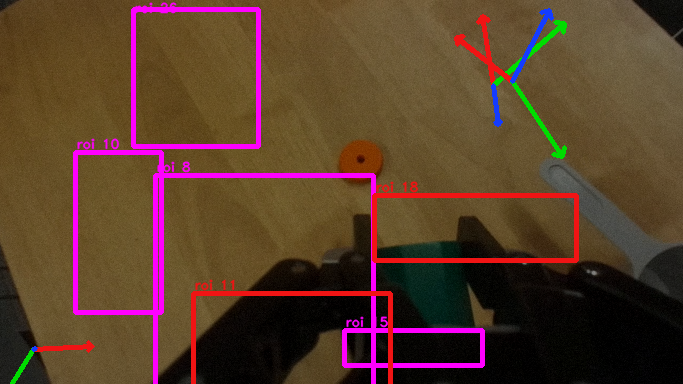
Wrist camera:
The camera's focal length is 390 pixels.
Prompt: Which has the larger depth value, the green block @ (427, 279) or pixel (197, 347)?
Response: The green block @ (427, 279).

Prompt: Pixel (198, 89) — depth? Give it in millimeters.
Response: Approximately 378 mm.

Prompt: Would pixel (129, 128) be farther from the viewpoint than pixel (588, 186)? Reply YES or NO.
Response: YES.

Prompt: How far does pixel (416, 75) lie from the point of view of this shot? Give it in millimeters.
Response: Approximately 355 mm.

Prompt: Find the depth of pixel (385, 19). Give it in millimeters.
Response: Approximately 372 mm.

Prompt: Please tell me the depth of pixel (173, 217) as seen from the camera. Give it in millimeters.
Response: Approximately 350 mm.

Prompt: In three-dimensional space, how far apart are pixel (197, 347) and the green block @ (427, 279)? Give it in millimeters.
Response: Approximately 91 mm.

